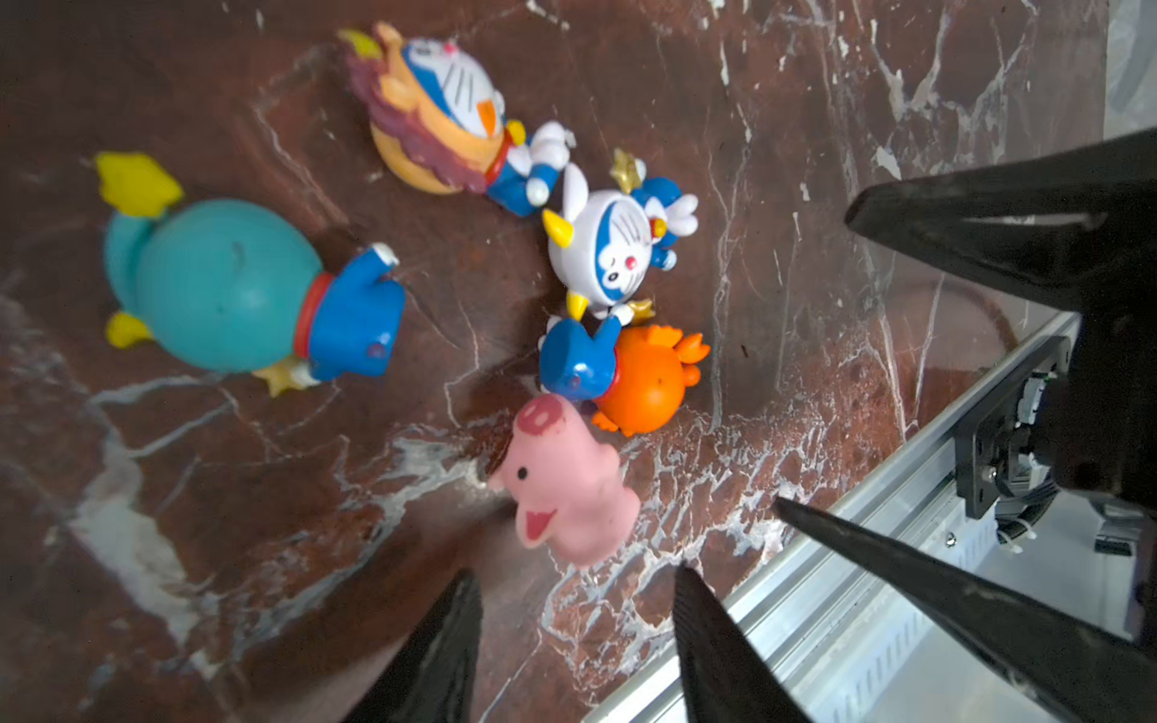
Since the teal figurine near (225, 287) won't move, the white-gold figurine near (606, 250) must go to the left in the image to meet it.
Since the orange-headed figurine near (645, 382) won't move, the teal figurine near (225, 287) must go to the right in the image to meet it.
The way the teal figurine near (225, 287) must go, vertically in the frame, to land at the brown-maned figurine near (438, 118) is up.
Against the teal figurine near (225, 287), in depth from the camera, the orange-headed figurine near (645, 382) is farther.
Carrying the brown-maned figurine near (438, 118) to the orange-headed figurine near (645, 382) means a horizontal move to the right in the frame.
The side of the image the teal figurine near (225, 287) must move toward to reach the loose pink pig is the right.
